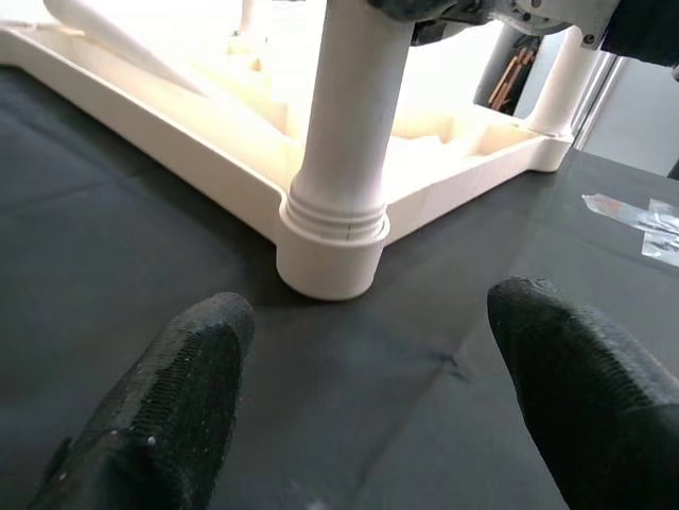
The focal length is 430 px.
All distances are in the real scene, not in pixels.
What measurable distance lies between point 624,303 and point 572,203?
164 millimetres

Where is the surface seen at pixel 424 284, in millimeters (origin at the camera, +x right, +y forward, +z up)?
(49, 256, -17)

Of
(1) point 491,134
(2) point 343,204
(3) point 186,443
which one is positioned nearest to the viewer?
(3) point 186,443

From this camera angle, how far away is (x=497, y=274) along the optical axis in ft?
0.923

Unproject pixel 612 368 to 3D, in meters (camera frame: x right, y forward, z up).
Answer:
(0.041, 0.065, -0.017)

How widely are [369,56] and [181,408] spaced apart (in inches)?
5.80

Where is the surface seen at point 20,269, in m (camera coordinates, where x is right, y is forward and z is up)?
(-0.158, 0.210, -0.006)

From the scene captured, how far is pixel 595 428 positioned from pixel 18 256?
0.254 metres

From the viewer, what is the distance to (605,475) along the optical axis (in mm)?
64

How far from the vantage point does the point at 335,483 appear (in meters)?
0.148

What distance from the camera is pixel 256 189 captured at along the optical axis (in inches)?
9.70

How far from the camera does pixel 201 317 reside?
0.268ft

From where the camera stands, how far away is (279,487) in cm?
14.4

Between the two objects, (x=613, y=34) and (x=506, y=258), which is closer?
(x=613, y=34)

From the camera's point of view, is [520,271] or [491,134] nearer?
[520,271]

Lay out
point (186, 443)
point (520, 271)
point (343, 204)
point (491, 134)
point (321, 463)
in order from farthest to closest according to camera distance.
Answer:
point (491, 134), point (520, 271), point (343, 204), point (321, 463), point (186, 443)

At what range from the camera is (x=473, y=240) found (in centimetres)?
31.4

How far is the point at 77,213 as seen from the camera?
0.841 ft

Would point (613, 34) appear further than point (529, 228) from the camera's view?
No

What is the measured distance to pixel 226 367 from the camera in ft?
0.266

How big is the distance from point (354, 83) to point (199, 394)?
14.1 cm

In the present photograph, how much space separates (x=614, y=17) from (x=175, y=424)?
280 millimetres

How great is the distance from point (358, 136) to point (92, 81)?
0.263m
